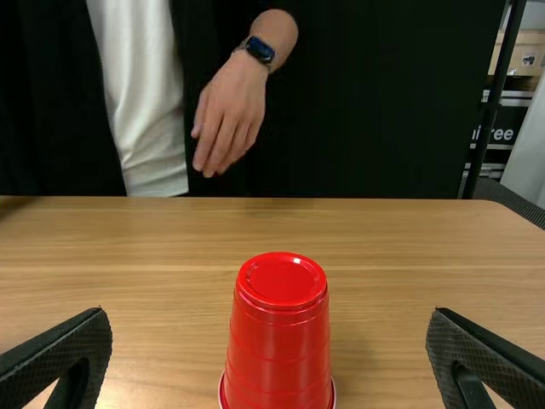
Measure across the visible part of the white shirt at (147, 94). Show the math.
Physical size ≈ 13.9 cm
Opposite edges: (106, 102), (182, 88)
Size in pixels = sqrt((182 - 106)^2 + (102 - 88)^2) = 77 px
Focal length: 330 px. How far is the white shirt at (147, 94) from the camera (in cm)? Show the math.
Depth = focal length * physical size / size in pixels = 330 * 13.9 / 77 = 59.6 cm
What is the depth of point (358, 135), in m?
0.916
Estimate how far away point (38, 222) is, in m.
0.535
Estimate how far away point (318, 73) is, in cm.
81.9
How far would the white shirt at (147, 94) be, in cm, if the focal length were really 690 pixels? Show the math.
Depth = focal length * physical size / size in pixels = 690 * 13.9 / 77 = 124.6 cm
